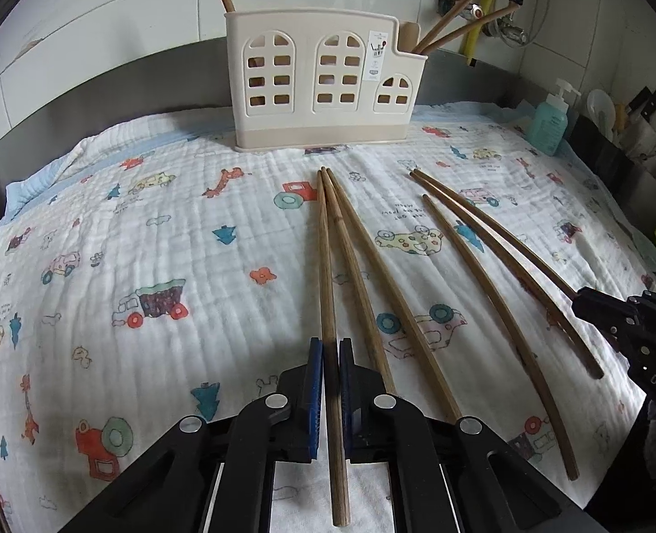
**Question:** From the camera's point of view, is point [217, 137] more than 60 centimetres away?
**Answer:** nope

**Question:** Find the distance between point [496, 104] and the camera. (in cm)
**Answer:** 45.7

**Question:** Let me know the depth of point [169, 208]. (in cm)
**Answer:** 19.2

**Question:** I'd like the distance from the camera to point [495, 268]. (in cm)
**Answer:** 17.5

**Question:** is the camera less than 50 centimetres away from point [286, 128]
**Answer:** yep

